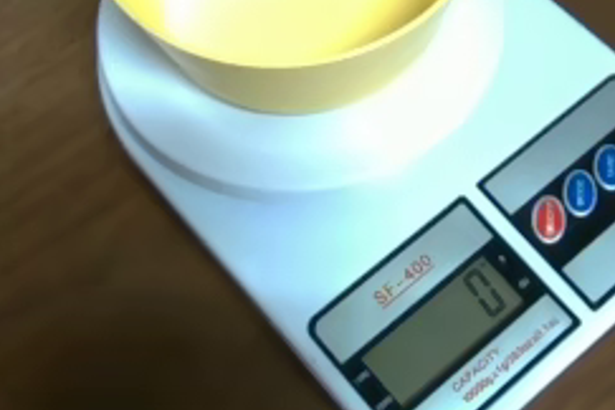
longest dimension the grey display near (x=474, y=304)
5 centimeters.
open gripper how much for the grey display near (x=474, y=304)?
2 centimeters.
Please estimate how far the white scale near (x=446, y=221) lies from the grey display near (x=474, y=304).
3 centimeters.
